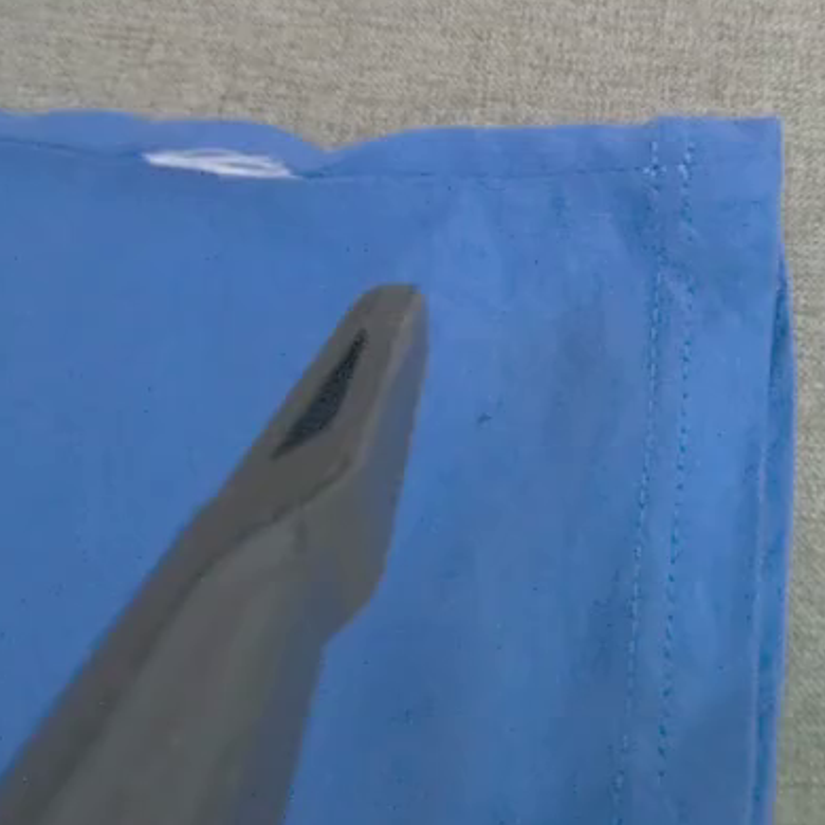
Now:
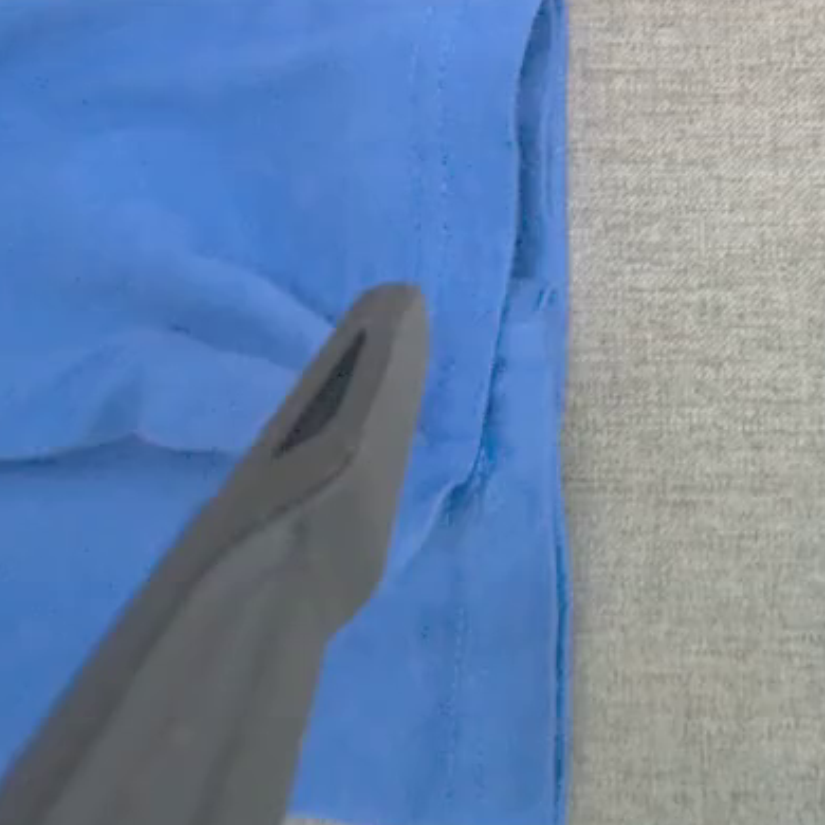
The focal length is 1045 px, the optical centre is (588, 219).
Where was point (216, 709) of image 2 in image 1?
on the gripper
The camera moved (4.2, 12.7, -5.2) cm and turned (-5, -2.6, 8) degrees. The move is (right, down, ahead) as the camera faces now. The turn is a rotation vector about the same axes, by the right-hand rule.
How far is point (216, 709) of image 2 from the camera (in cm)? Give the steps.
Same point in image 1: it moves with the camera, so can't triangulate
Depth ≈ 6.5 cm
